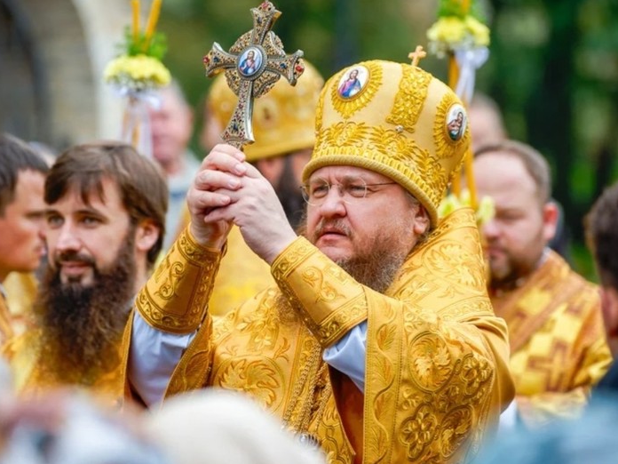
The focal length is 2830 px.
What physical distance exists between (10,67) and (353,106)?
35.8 ft

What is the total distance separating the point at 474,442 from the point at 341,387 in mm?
434

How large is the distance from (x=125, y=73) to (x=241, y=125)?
13.6 feet

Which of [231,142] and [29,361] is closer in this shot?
[231,142]

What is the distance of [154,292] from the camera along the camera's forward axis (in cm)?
860

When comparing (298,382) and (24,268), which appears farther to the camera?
(24,268)

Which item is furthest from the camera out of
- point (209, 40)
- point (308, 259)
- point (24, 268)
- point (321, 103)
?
point (209, 40)

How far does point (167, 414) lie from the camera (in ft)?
17.1

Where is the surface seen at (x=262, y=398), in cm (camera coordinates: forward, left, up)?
(875, 14, -52)

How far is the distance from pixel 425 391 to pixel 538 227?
4.90 metres

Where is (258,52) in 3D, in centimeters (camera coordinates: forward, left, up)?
(867, 15, 55)

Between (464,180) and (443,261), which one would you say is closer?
(443,261)

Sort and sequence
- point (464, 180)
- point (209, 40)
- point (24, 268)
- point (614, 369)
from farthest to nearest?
point (209, 40), point (464, 180), point (24, 268), point (614, 369)

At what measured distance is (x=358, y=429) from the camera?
8404mm

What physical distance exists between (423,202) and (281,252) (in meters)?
1.25

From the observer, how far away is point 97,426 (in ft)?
15.7

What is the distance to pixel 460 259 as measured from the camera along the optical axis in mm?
9036

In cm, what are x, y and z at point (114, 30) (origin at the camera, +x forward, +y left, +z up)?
(1984, 137, 141)

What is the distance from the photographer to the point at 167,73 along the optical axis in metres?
12.7

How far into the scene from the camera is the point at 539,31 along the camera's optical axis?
28893mm

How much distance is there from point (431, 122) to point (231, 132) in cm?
108

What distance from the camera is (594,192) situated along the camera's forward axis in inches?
1082

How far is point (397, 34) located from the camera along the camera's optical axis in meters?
37.6
